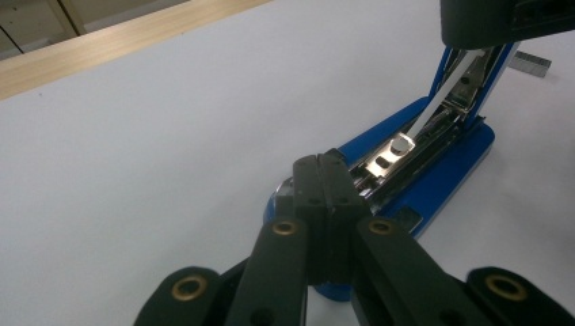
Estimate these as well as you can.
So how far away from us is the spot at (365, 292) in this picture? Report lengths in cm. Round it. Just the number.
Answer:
7
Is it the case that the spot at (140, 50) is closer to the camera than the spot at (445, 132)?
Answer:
no
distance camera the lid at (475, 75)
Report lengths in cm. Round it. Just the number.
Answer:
13
